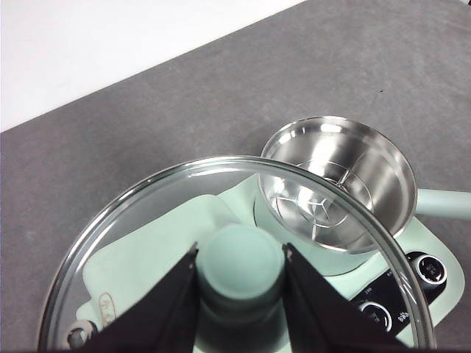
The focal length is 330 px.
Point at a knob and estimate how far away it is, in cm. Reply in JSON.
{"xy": [373, 310], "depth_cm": 33.2}
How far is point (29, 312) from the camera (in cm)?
39.1
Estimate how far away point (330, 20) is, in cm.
69.8
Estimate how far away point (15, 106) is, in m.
0.512
